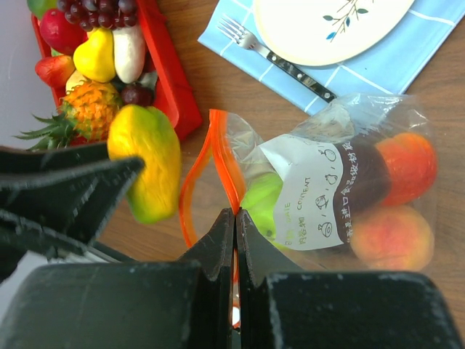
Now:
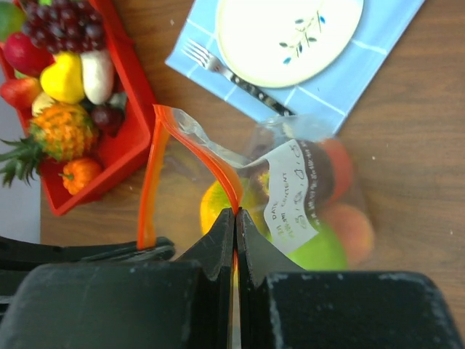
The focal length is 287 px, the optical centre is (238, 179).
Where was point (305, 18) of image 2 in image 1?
out of view
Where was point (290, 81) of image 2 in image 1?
[334, 59]
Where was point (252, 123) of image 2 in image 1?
[288, 106]
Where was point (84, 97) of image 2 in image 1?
[115, 75]
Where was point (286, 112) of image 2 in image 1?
[327, 94]
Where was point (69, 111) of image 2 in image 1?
[100, 89]
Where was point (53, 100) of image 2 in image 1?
[85, 78]
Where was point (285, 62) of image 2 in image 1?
[328, 37]
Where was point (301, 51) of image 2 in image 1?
[348, 25]
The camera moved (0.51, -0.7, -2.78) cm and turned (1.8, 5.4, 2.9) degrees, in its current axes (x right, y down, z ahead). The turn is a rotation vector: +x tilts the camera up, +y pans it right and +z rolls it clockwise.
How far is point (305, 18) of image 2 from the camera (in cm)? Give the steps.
Same point in image 1: out of view, so can't triangulate
Depth ~ 37.8 cm
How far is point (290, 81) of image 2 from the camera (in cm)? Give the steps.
Same point in image 1: (334, 59)
Lens distortion: small
Without the rotation = (334, 59) rotated by (-1.8, -5.4, -2.9) degrees = (298, 68)
Shift in y = 68 - 81 = -13 px
Pixels from centre = 68 - 179 = -111 px
Depth = (focal length * move down - pixels from centre * move ahead) / shift = (287 * (-0.7) - (-111) * (-2.78)) / (-13) = (-200.9 - 308.58) / (-13) = -509.48 / (-13) = 39.2 cm
